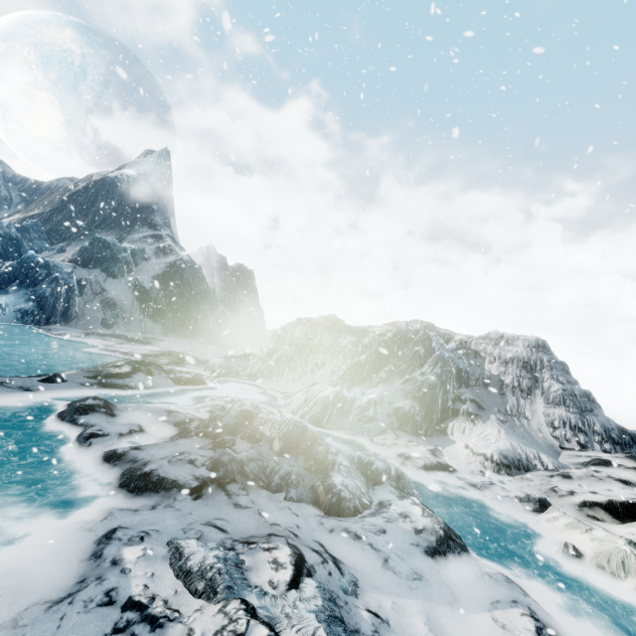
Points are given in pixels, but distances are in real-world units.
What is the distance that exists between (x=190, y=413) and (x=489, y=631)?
8380mm

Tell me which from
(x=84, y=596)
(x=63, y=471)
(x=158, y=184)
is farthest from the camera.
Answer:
(x=158, y=184)

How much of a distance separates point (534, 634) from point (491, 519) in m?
3.95

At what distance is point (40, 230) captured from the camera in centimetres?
4288

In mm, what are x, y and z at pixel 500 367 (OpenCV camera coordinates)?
(9614, 2593, 16766)

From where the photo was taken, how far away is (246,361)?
68.2 feet

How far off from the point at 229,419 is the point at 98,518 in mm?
3356

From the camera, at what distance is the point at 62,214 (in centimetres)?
4619

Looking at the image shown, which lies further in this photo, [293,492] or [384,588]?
[293,492]

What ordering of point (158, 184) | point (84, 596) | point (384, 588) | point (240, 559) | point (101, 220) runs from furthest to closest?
point (158, 184)
point (101, 220)
point (384, 588)
point (240, 559)
point (84, 596)

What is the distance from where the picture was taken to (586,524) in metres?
6.73

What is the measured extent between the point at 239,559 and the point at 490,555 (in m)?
5.03

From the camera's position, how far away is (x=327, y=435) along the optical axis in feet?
37.3

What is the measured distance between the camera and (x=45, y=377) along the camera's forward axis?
1061 centimetres

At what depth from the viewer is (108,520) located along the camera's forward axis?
4480 mm

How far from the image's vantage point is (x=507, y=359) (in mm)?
16641

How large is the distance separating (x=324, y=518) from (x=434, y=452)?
22.5 feet

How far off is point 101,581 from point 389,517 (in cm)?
442

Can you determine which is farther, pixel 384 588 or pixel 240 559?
pixel 384 588

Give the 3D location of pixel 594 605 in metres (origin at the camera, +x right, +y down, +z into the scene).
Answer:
(4.55, 4.72, 5.22)

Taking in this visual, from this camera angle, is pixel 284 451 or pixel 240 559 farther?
pixel 284 451

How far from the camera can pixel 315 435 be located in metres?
7.35

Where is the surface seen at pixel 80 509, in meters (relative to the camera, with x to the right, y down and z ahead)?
(-3.69, 2.98, 4.95)
